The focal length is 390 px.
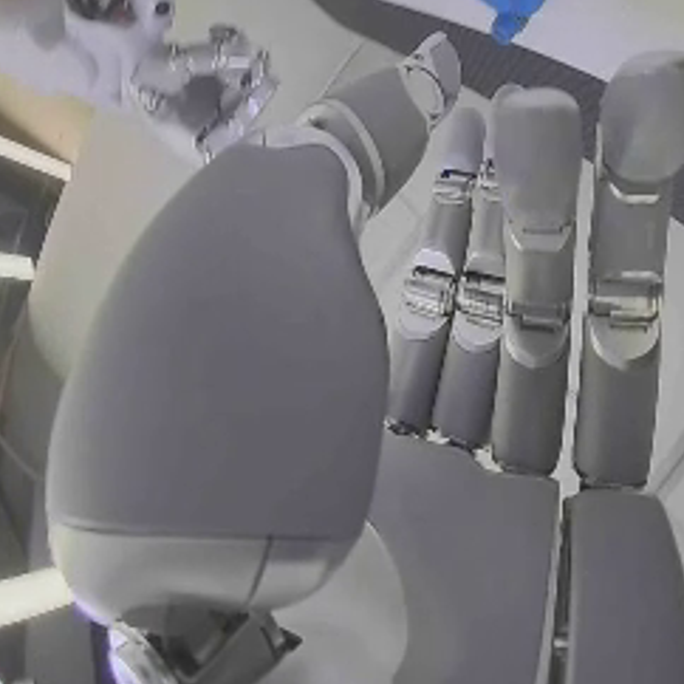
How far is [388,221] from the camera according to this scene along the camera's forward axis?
3.861 ft

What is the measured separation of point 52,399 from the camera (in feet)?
5.155

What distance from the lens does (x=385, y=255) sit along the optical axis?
44.90 inches

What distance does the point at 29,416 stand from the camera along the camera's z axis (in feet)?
5.225

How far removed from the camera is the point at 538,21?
0.172 m

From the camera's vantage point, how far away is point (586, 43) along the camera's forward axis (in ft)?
0.509

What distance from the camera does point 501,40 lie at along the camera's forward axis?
18.0cm

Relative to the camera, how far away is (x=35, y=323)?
58.72 inches

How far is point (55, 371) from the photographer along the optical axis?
1.554 metres
